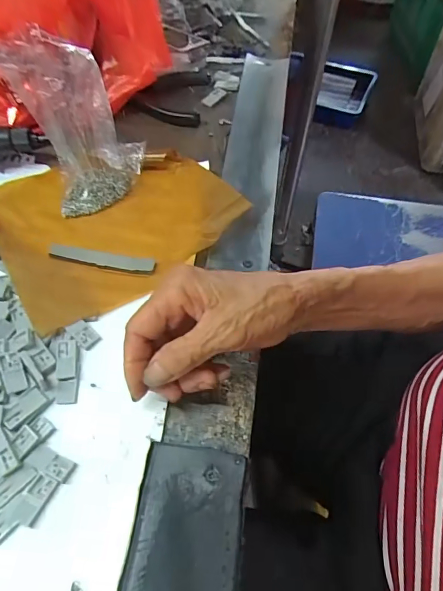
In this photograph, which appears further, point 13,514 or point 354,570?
point 354,570

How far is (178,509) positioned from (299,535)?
0.534 feet

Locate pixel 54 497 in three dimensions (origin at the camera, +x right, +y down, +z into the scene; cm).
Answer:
(-10.0, 12.1, 23.7)

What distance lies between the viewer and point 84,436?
259 mm

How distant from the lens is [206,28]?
22.87 inches

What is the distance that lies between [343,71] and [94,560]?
209.6 cm

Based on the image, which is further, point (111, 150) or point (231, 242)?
point (111, 150)

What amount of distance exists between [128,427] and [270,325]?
0.12m

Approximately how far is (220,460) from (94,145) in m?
0.30

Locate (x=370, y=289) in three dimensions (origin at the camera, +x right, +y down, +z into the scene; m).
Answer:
(0.099, -0.003, 0.279)

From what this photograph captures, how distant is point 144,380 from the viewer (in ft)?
0.79

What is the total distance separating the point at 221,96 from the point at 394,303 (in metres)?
0.34

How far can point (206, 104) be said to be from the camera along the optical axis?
0.49 meters

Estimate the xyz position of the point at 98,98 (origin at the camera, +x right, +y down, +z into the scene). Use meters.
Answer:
(-0.105, -0.167, 0.363)

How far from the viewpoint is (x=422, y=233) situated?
114.8 cm

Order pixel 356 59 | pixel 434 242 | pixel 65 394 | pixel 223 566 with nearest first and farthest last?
1. pixel 223 566
2. pixel 65 394
3. pixel 434 242
4. pixel 356 59

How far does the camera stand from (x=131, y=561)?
209 millimetres

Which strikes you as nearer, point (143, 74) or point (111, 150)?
point (111, 150)

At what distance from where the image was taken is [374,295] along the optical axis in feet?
0.93

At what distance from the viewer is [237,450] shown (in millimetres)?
255

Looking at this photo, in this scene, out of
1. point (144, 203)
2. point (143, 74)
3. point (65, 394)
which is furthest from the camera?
point (143, 74)

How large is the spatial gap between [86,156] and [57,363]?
204mm

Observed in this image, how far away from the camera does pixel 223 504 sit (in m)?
0.23
